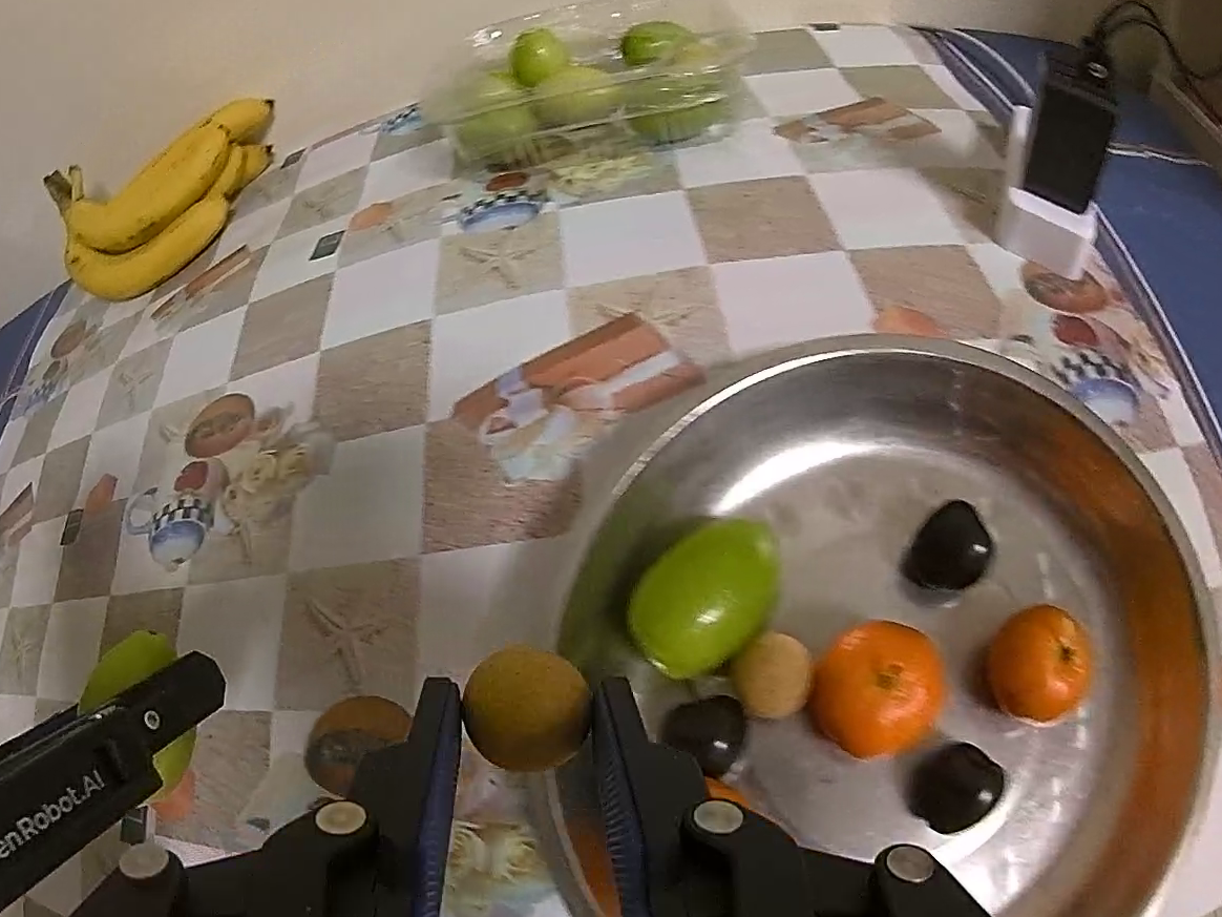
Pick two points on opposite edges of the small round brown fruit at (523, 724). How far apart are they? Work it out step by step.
True size: about 2.5 cm
Edges: (519, 773), (531, 646)
Size in the image = sqrt((531 - 519)^2 + (773 - 646)^2) = 128 px
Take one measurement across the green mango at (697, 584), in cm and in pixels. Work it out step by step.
True size: about 4.0 cm
Edges: (664, 549), (754, 644)
Size in the image = sqrt((754 - 664)^2 + (644 - 549)^2) = 131 px
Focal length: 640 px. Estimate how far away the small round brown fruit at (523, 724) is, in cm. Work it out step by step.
Distance from the camera = focal length * true size / size in the image = 640 * 2.5 / 128 = 12.5 cm
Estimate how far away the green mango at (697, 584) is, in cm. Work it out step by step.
Distance from the camera = focal length * true size / size in the image = 640 * 4.0 / 131 = 19.5 cm
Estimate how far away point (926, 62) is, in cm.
28.4
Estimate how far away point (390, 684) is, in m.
0.23
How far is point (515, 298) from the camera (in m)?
0.29
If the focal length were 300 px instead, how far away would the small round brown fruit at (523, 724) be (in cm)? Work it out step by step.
Distance from the camera = focal length * true size / size in the image = 300 * 2.5 / 128 = 5.9 cm
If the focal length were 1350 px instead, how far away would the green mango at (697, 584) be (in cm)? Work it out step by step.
Distance from the camera = focal length * true size / size in the image = 1350 * 4.0 / 131 = 41.2 cm
